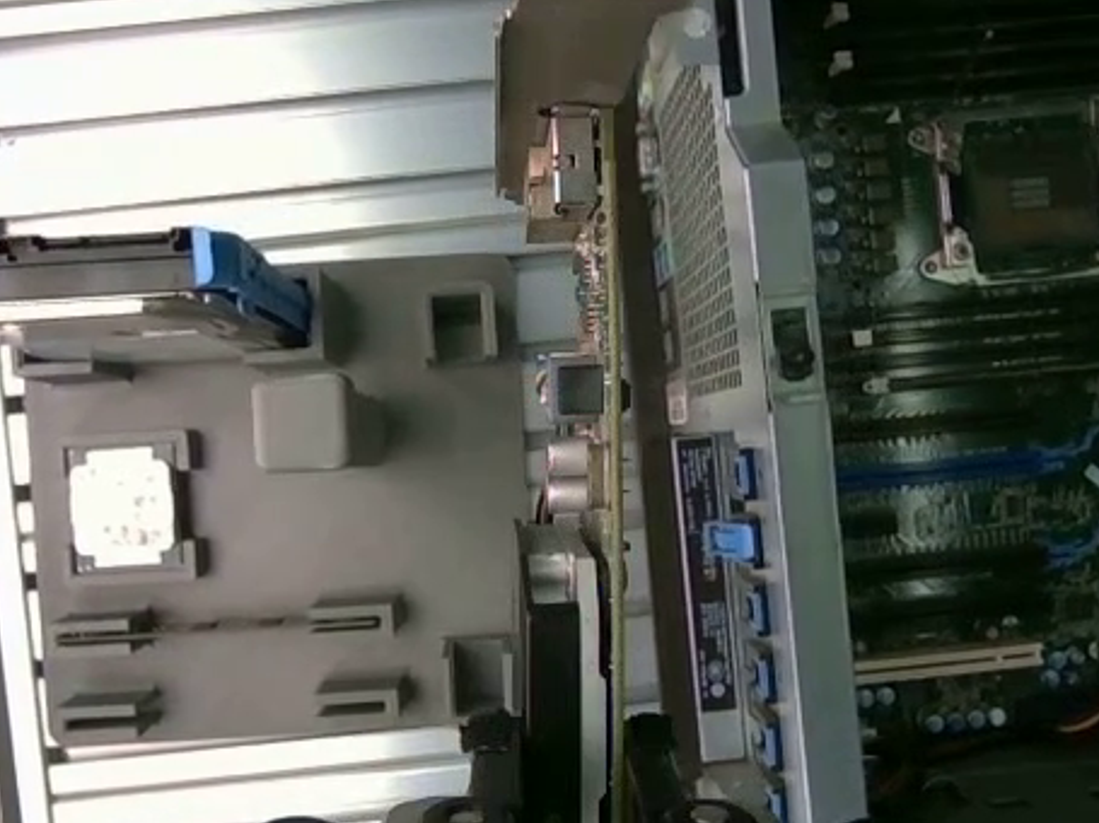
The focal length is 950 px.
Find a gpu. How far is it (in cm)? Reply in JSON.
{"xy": [568, 640], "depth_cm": 14.1}
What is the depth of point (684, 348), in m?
0.367
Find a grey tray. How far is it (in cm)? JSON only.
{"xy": [385, 568], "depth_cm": 42.5}
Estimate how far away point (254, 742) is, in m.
0.432
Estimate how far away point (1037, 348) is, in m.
0.411
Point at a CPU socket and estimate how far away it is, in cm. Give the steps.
Location: (1034, 167)
Edge pixels: (1028, 109), (1043, 279)
Span in pixels = sqrt((1043 - 1028)**2 + (279 - 109)**2) = 171 px
True span ~ 7.5 cm
Depth = focal length * true span / span in pixels = 950 * 7.5 / 171 = 41.7 cm
